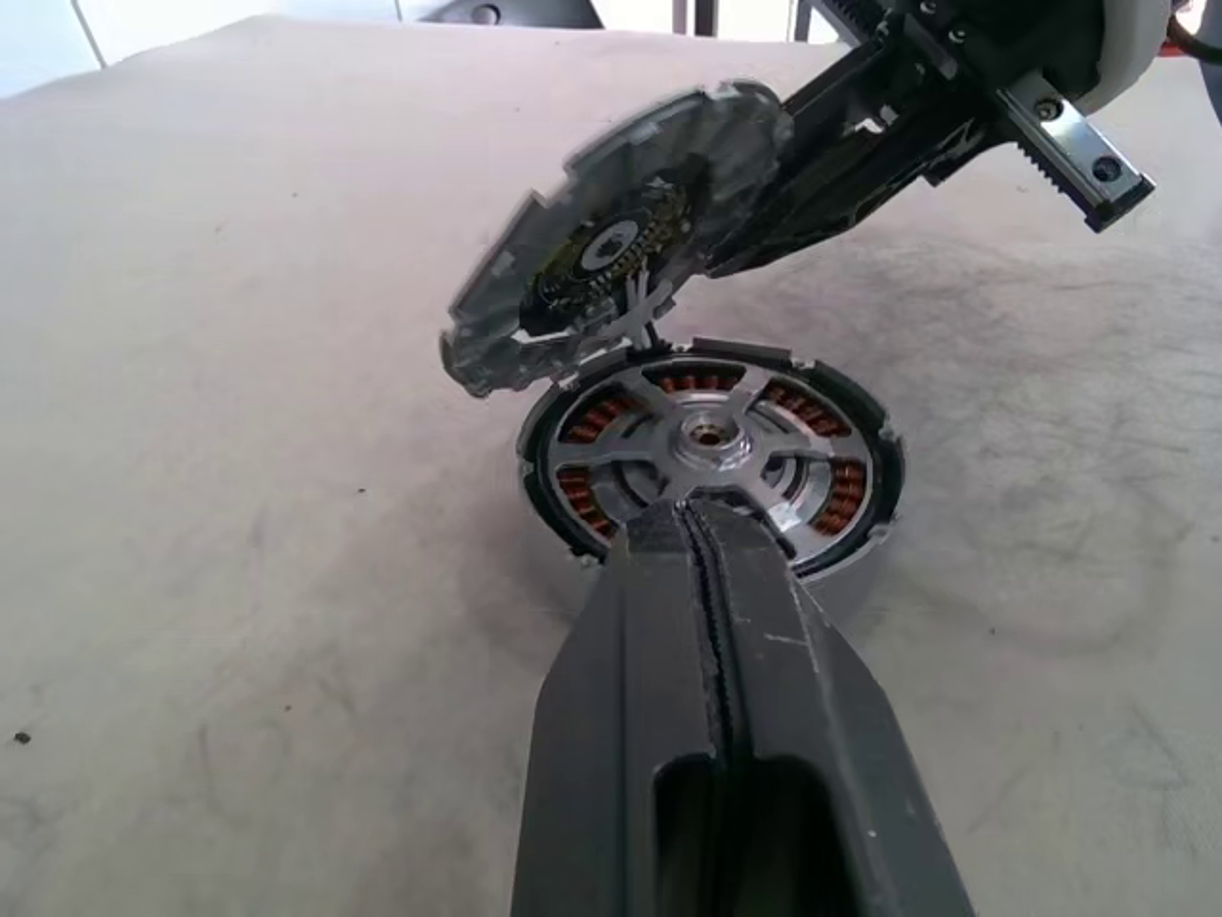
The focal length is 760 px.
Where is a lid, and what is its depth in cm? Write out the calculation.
Position in the image: (592, 258)
Edge pixels: (470, 392), (755, 84)
Size in pixels = sqrt((755 - 470)^2 + (392 - 84)^2) = 420 px
Real size: about 9.0 cm
Distance from the camera = focal length * real size / size in pixels = 760 * 9.0 / 420 = 16.3 cm
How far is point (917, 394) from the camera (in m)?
0.243
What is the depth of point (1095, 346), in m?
0.260
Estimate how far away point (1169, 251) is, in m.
0.309
